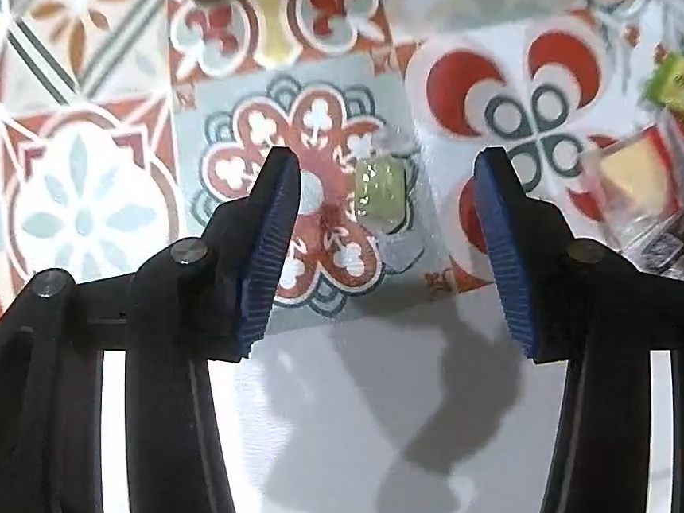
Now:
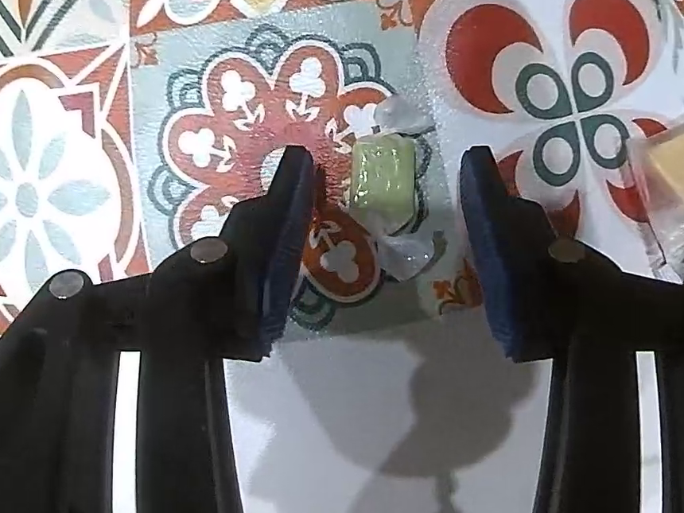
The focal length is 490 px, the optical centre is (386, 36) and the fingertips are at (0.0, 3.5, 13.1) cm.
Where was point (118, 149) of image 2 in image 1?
[165, 177]
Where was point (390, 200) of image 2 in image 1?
[386, 208]
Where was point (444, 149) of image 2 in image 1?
[428, 167]
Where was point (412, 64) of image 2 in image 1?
[400, 101]
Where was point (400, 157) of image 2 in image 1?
[393, 173]
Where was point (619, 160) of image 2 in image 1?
[576, 170]
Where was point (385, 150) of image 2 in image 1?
[381, 169]
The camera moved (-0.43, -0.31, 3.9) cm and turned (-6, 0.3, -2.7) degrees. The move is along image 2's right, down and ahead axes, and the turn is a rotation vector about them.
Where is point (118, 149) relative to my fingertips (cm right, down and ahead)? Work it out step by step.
Match in image 1: (165, 177)
Lens distortion: too large to triangulate
Depth ≈ 13.2 cm
Right of the camera ≈ -8.2 cm
Down from the camera ≈ 3.5 cm
From the fingertips = (right, down, depth) − fingertips = (-8.2, 3.5, 13.2) − (0.0, 3.5, 13.1) = (-8.2, 0.0, 0.1) cm
Between the fingers? no
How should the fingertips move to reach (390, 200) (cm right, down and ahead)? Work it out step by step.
Match in image 1: (386, 208)
Lens distortion: small
With the camera's turn undone = (386, 208) rotated by (6, -0.3, 2.7) degrees = (377, 152)
Parallax in y = 152 − 200 = -48 px
Pixels from centre = 152 − 36 = 116 px
Depth = (focal length × move down − pixels from centre × move ahead) / parallax = (490 × (-0.31) − 116 × 3.9) / (-48) = (-151.9 − 452.4) / (-48) = -604.3 / (-48) = 12.6 cm
Right of the camera ≈ 0.1 cm
Down from the camera ≈ 4.4 cm
From the fingertips = (right, down, depth) − fingertips = (0.1, 4.4, 12.6) − (0.0, 3.5, 13.1) = (0.1, 0.9, -0.5) cm
Between the fingers? yes
